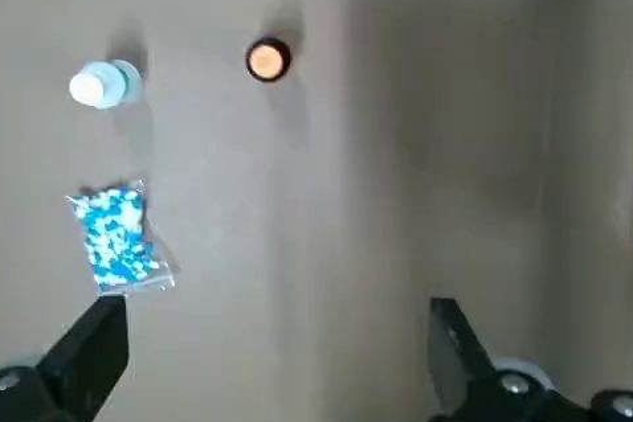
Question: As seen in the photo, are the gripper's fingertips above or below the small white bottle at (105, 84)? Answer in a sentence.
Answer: In the photo, the gripper's fingertips are below the small white bottle at (105, 84).

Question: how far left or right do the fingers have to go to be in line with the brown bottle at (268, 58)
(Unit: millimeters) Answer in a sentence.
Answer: With respect to the gripper tips, the lateral displacement of the brown bottle at (268, 58) is 35 millimeters left.

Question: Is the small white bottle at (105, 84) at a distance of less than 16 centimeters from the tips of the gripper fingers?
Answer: no

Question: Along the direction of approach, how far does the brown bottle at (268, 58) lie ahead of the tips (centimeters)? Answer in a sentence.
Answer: Looking down the gripper's axis, the fingertips are behind the brown bottle at (268, 58) by 34 centimeters.

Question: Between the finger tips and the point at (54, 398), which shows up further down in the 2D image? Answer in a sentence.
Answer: The point at (54, 398) is further down in the 2D image.

